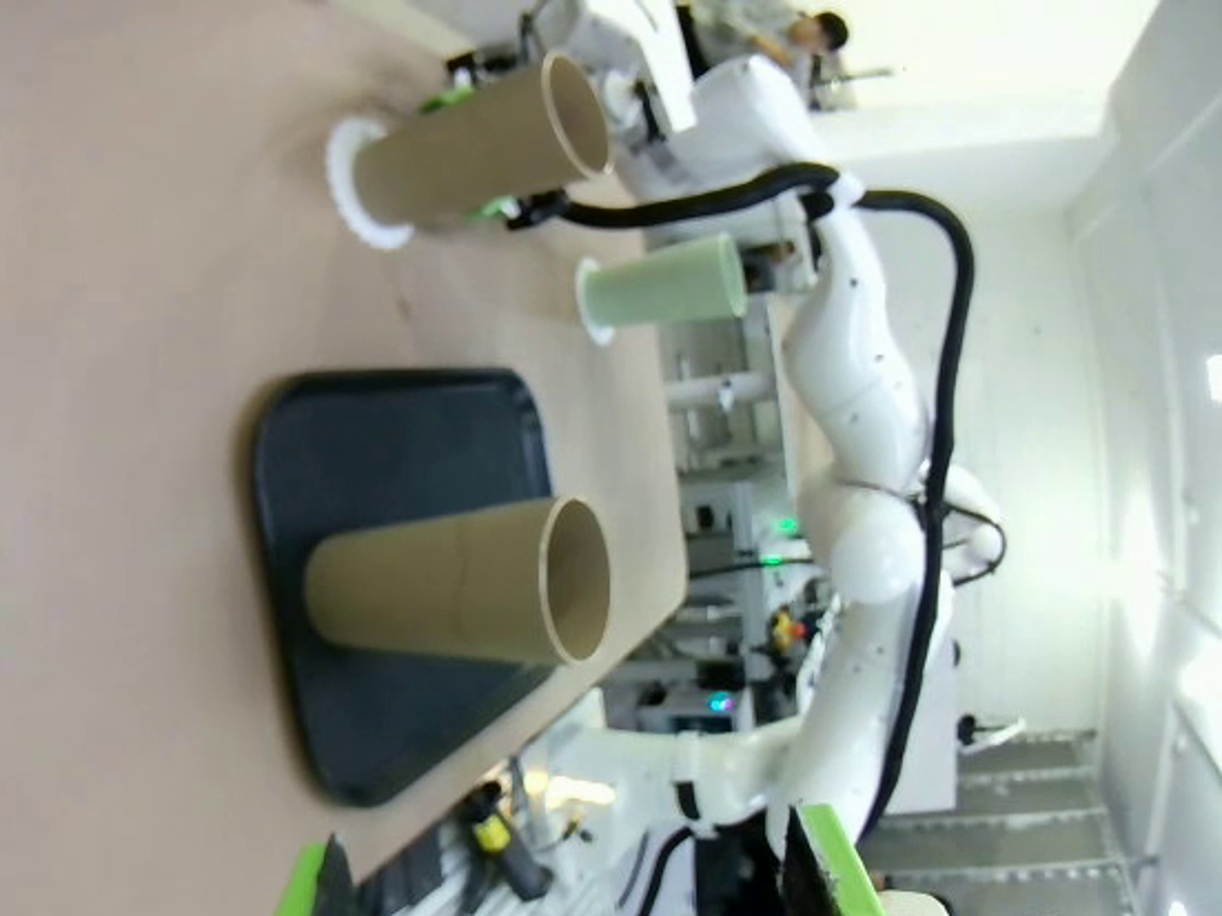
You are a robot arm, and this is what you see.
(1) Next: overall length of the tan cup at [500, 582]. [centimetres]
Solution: 16.9cm
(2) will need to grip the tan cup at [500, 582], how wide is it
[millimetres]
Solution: 70mm
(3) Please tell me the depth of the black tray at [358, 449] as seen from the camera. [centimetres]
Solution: 50.0cm
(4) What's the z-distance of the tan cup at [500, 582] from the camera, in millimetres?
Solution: 372mm
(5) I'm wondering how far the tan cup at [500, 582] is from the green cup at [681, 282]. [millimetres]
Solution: 517mm
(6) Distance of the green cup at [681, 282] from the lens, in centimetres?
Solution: 77.1cm
